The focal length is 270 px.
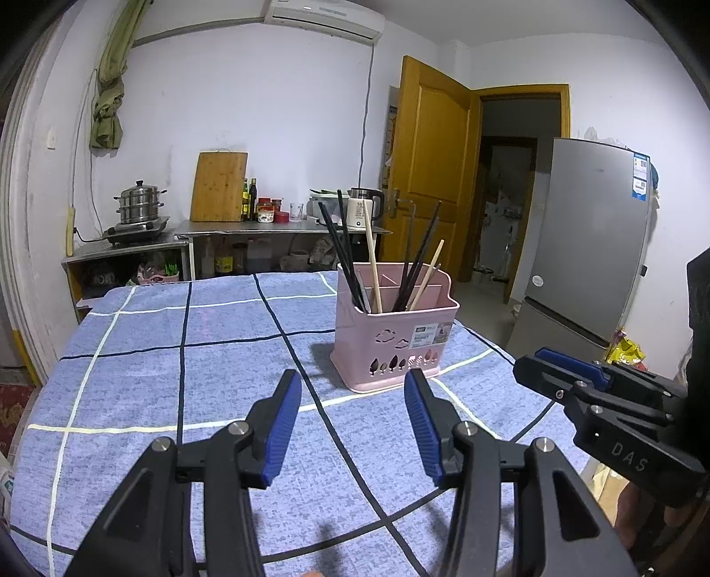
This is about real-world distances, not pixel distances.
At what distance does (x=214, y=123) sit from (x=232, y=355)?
5.245 feet

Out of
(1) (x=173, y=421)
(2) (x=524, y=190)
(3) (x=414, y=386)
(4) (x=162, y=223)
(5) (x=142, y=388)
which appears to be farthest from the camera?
(2) (x=524, y=190)

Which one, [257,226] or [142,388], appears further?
[257,226]

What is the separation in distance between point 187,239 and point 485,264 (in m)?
3.67

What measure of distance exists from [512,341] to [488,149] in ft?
9.59

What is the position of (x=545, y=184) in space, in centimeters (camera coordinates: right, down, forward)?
(203.9, -126.6, 212.2)

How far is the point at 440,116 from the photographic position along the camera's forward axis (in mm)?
1459

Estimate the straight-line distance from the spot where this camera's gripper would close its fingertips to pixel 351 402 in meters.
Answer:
0.20

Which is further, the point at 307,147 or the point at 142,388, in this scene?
the point at 307,147

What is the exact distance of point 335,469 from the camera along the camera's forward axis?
221 mm

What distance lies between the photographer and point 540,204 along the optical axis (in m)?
2.24

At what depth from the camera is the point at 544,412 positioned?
29.5 centimetres

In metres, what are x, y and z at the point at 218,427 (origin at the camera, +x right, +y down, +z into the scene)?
(-0.138, 0.129, 0.242)

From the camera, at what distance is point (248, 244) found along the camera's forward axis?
5.001 ft

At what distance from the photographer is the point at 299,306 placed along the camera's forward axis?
0.53 meters

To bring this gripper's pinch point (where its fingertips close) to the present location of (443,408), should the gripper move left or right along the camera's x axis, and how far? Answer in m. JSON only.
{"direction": "right", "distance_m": 0.033}

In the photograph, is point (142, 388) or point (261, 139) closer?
point (142, 388)

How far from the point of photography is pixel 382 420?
284mm

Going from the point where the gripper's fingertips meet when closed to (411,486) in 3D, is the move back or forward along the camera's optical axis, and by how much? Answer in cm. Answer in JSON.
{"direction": "forward", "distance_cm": 7.6}

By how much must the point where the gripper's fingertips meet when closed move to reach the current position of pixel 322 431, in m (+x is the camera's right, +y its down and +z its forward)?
(-0.030, 0.097, 0.133)

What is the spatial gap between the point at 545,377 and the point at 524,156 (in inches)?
140.50

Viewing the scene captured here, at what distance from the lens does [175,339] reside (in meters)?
0.36

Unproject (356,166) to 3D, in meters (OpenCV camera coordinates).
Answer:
(0.040, -0.974, 1.751)

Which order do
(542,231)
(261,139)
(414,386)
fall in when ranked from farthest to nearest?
1. (261,139)
2. (542,231)
3. (414,386)

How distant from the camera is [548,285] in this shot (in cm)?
95.6

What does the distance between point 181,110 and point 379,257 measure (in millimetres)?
1613

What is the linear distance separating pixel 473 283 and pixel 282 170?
9.258 feet
